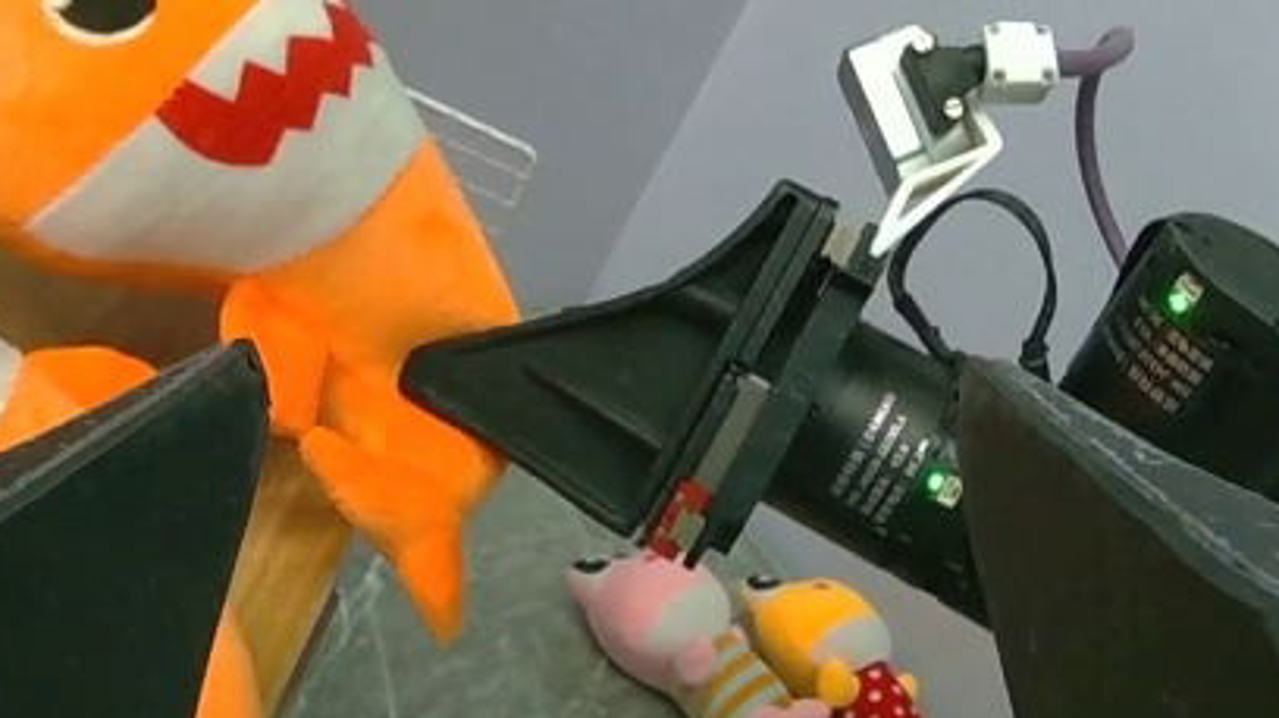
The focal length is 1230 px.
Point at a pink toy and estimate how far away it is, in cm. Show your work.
Pixel: (656, 616)
Edge pixels: (655, 689), (733, 611)
Span in pixels = sqrt((733 - 655)^2 + (689 - 611)^2) = 110 px
Physical span ≈ 7.9 cm
Depth = focal length * physical span / span in pixels = 1230 * 7.9 / 110 = 88.3 cm
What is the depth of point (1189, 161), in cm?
88.2
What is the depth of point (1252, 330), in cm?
26.0
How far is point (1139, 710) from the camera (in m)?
0.092
